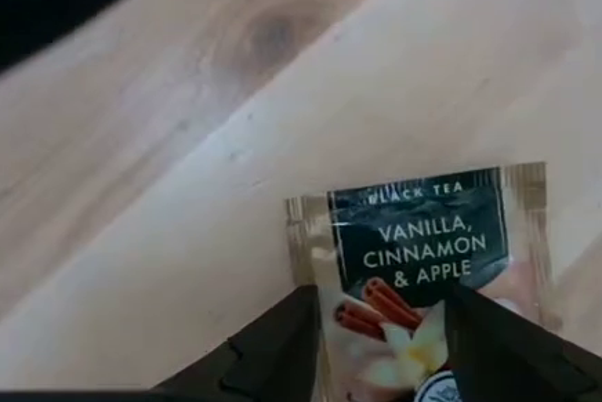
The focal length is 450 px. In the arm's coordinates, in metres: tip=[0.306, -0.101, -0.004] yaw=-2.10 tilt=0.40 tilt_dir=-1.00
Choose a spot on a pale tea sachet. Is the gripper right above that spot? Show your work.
Pale tea sachet: at (430, 253)
Spot straight below the gripper: (383, 307)
Offset right in the picture ≈ 0.012 m
Offset up in the picture ≈ 0.013 m
Picture right, in the arm's axes = (cos(yaw), sin(yaw)) = (cos(-2.10), sin(-2.10)) = (-0.505, -0.863)
Picture up, in the arm's axes = (-sin(yaw), cos(yaw)) = (0.863, -0.505)
Move = offset right · picture right + offset up · picture up = 0.012 · (-0.505, -0.863) + 0.013 · (0.863, -0.505) = (0.005, -0.017) m
Goal = tip + move = (0.306, -0.101) + (0.005, -0.017) = (0.311, -0.118) m
Distance to move = √(0.005² + (-0.017)²) = 0.018 m
Lined up (within 0.02 m)? 0.018 < 0.02, so yes
